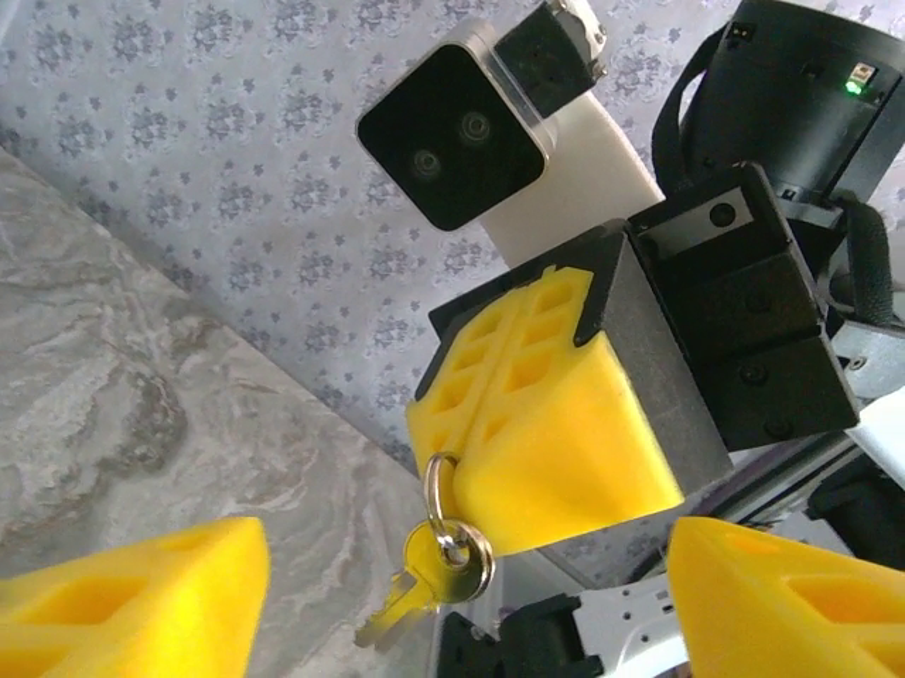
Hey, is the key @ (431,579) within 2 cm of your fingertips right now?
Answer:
Yep
